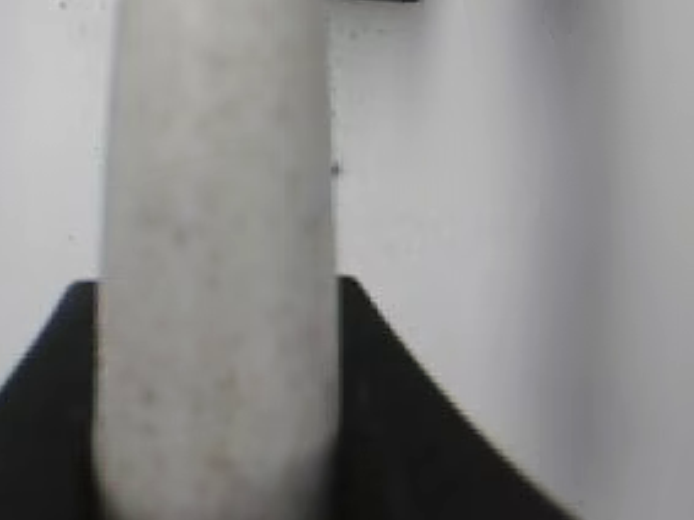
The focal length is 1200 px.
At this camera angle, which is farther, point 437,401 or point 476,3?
point 476,3

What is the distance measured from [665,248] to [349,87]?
9.2cm

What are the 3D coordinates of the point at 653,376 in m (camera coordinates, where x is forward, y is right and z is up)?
(0.329, 0.079, -0.029)

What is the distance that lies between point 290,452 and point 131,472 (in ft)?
0.04

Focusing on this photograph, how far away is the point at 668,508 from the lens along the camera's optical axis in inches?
13.07

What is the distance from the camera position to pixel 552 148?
0.32m

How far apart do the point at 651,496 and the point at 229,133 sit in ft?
0.90

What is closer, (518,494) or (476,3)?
(518,494)

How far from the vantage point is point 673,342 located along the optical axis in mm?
328

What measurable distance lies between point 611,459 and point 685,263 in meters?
0.06

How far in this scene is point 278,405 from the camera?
0.279 ft

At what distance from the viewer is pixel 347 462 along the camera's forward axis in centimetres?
9.0

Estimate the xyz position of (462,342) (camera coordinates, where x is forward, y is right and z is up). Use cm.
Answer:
(33.0, 3.0, -2.1)

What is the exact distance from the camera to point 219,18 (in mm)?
81

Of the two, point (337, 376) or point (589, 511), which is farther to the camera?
point (589, 511)

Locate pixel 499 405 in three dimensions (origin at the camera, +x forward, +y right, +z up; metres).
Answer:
(0.331, 0.040, -0.038)

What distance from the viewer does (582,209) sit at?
0.33m

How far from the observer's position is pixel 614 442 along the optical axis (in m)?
0.33

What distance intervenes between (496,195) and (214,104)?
249 millimetres

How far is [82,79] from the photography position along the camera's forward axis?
1.072ft
